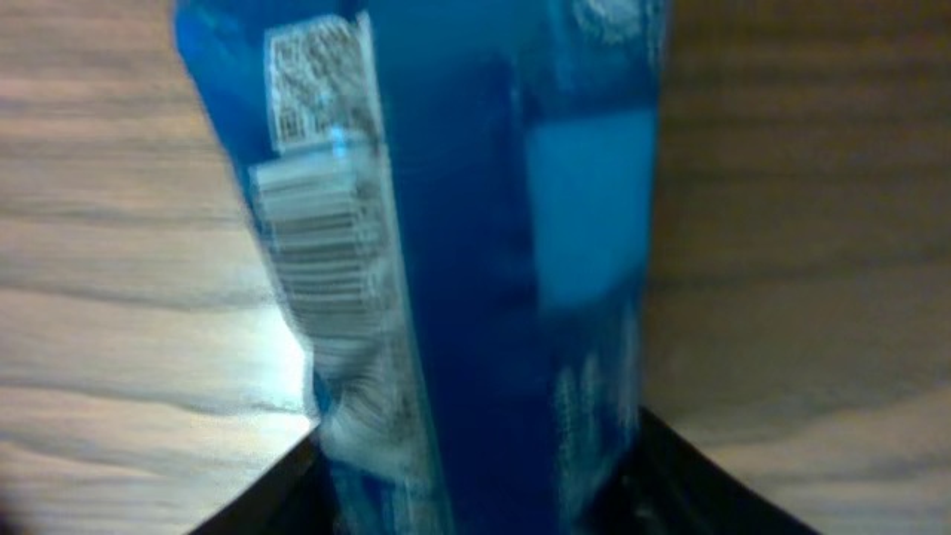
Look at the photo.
To bring the fingertips to the blue packet at pixel (434, 127), the gripper must move 3 mm left, 63 mm up and 20 mm back.
